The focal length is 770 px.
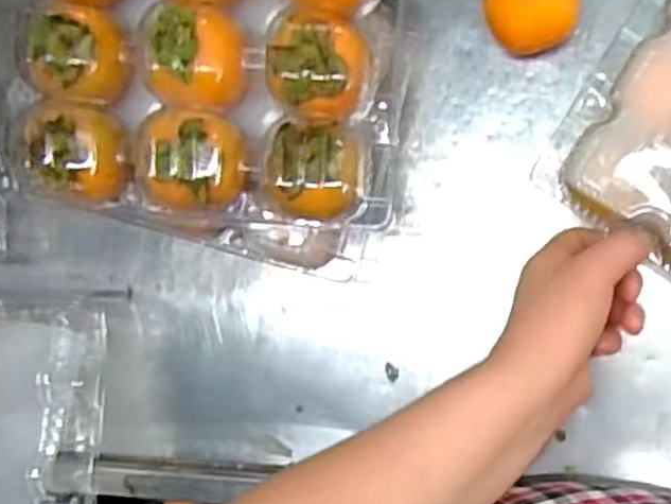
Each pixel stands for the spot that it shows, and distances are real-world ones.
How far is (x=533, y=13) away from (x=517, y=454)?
24.5cm

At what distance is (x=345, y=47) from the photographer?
0.416 m

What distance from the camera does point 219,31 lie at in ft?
1.453

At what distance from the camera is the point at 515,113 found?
480 millimetres

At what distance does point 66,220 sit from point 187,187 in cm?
18.5

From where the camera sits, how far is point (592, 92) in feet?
1.454

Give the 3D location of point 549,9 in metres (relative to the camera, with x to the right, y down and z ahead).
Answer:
(0.122, -0.135, 0.436)

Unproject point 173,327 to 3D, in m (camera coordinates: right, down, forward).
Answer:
(-0.106, 0.054, 0.552)

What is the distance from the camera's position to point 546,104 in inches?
18.67

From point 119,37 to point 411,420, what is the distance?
27.4 cm

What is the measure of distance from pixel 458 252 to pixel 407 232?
3.6 cm

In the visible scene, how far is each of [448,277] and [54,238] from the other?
0.283 m

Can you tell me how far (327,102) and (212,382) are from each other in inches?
8.66

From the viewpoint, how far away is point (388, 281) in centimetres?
50.8

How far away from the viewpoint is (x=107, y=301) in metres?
0.542

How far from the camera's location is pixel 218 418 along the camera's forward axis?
0.541 meters

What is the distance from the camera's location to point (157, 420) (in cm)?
57.5

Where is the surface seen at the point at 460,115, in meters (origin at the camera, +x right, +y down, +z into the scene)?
(0.082, -0.085, 0.492)
